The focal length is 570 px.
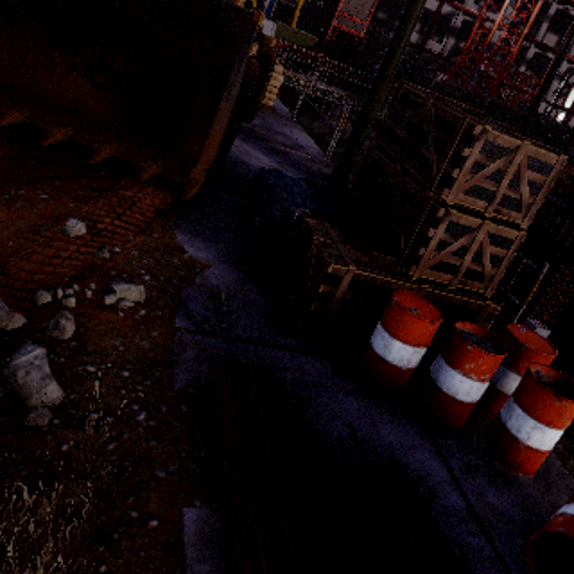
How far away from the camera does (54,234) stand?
598 cm

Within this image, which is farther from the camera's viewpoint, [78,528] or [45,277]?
[45,277]

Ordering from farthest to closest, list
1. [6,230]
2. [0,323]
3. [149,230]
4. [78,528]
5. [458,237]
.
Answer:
[149,230] → [458,237] → [6,230] → [0,323] → [78,528]

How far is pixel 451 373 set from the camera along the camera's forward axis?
5.66 meters

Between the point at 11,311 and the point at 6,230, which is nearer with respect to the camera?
the point at 11,311

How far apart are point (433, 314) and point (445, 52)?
49.0 m

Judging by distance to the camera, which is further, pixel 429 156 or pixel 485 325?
pixel 485 325

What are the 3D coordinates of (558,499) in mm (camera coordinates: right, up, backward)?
(2501, -1916, -5498)

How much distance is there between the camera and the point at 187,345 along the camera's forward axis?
537cm

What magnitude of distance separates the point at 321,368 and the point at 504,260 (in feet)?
8.36

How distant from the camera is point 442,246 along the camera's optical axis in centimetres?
641

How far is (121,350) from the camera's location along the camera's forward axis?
492 centimetres

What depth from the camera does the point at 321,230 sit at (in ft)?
22.3

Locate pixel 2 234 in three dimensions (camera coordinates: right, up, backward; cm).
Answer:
(-284, 55, -575)

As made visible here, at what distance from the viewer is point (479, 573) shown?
437 cm

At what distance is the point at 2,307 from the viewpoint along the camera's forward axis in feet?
15.9

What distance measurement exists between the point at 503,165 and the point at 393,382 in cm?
256

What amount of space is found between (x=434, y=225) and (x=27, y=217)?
4393 millimetres

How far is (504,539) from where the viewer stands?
4776 mm

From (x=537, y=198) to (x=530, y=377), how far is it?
2.05 meters

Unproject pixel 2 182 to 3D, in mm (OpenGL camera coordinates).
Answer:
(-3317, 1249, -6651)

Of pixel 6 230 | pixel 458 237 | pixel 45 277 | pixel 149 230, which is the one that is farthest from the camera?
pixel 149 230

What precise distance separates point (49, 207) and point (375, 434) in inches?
167
